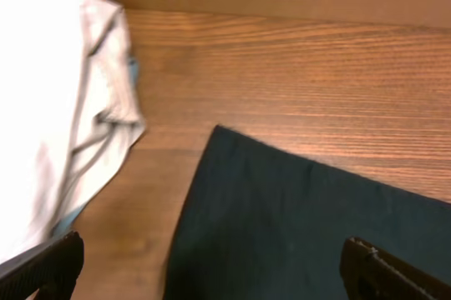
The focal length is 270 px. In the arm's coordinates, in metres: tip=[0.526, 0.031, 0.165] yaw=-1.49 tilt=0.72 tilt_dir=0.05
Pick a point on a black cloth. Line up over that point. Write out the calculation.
Black cloth: pixel (276, 207)
Going straight down, the gripper lands at: (206, 231)
Error right in the picture ≈ 0.069 m
Error up in the picture ≈ 0.024 m
Picture right, in the arm's axes = (cos(yaw), sin(yaw)) = (cos(-1.49), sin(-1.49)) = (0.081, -0.997)
Picture up, in the arm's axes = (-sin(yaw), cos(yaw)) = (0.997, 0.081)
Move = error right · picture right + error up · picture up = 0.069 · (0.081, -0.997) + 0.024 · (0.997, 0.081) = (0.030, -0.067) m
Target = tip + move = (0.526, 0.031) + (0.030, -0.067) = (0.556, -0.036) m
Distance to move = √(0.030² + (-0.067)²) = 0.073 m
Already lined up (within 0.02 m)? 0.073 ≥ 0.02, so no
